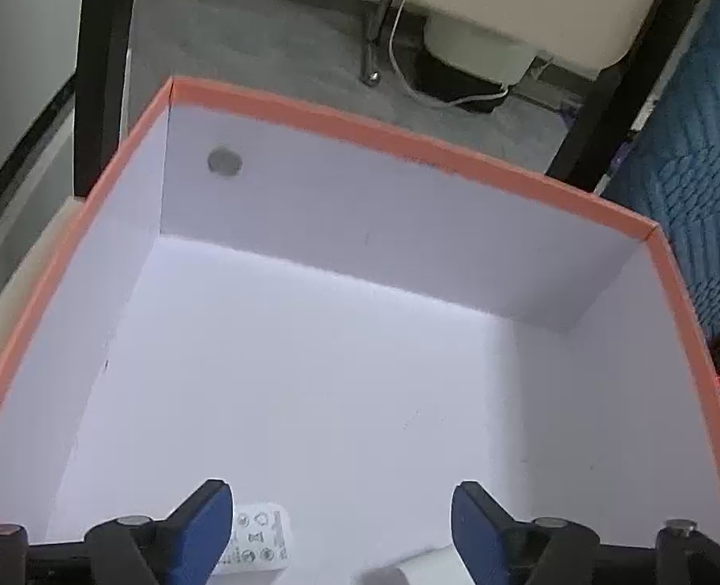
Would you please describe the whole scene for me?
The camera looks down into a large, mostly empty container with pale inner walls and an orange-pink rim. Two dark gripper fingers reach in from the bottom edge, near a white item with printed symbols and another partly visible white item. Beyond the rim there are a grey floor, black posts and some blue textured fabric.
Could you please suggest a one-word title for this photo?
Box
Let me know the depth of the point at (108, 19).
The camera is separated from the point at (108, 19) by 31.9 cm.
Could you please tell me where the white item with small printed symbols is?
It is inside the open box, next to the left gripper finger.
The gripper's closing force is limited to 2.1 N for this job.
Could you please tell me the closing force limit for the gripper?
2.1 N
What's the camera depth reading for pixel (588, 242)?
The distance from the camera to pixel (588, 242) is 35.4 cm.
